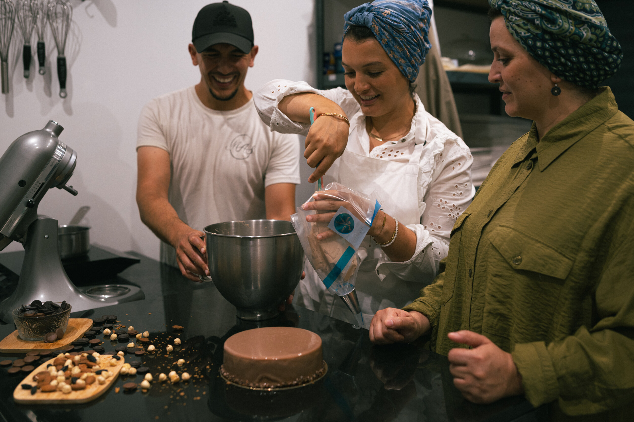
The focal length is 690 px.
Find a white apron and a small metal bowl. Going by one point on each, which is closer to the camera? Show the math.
White apron: at (396, 206), depth ≈ 173.3 cm
Small metal bowl: at (40, 324), depth ≈ 129.8 cm
Compare the depths: 129.8 < 173.3
Closer to the camera: small metal bowl
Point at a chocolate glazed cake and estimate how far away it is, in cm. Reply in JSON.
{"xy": [273, 357], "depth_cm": 112.3}
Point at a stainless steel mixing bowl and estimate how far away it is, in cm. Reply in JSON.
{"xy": [254, 264], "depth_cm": 136.7}
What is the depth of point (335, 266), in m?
1.35
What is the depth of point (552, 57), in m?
1.23
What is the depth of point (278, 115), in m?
1.73
